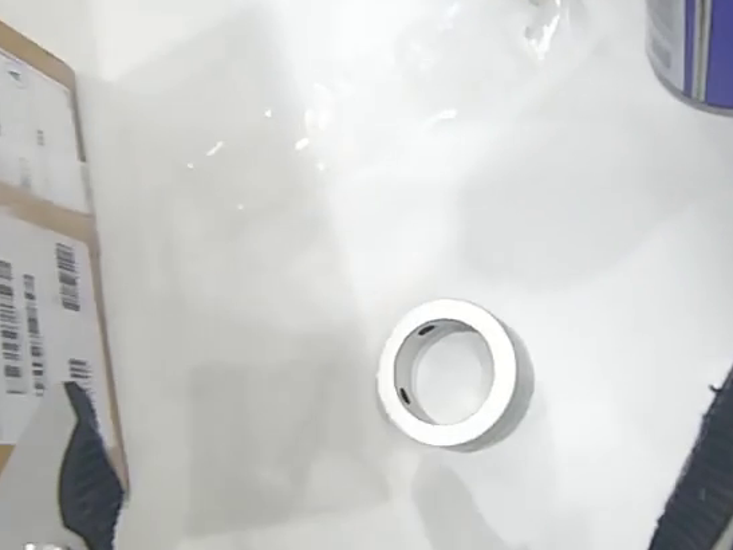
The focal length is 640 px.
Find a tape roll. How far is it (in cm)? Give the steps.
Location: (424, 323)
Opposite edges: (377, 374), (531, 374)
Size in pixels = 531 - 377 = 154 px
Real size ≈ 5.2 cm
Depth = focal length × real size / size in pixels = 640 × 5.2 / 154 = 21.6 cm
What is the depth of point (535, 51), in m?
0.228
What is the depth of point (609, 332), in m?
0.202
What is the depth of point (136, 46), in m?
0.318
